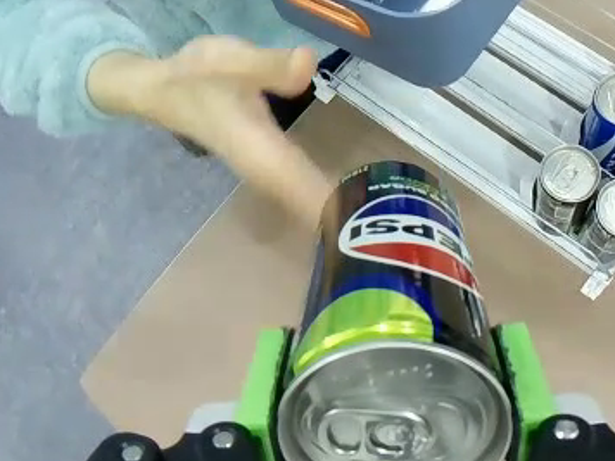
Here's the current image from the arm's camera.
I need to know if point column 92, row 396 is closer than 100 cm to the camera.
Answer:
yes
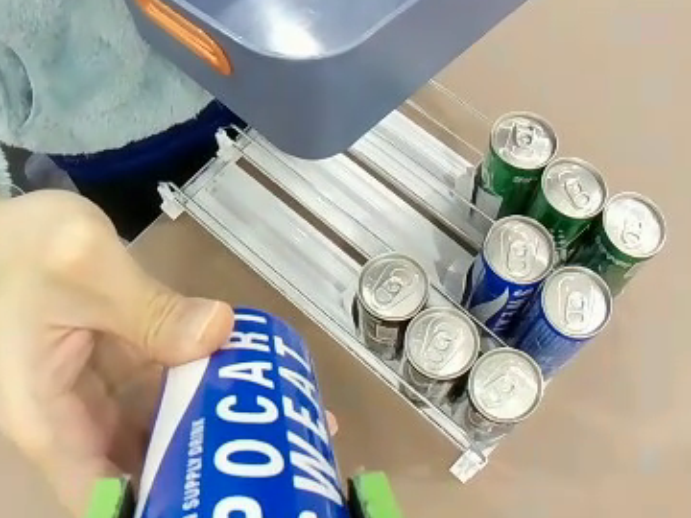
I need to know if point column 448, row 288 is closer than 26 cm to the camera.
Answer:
no
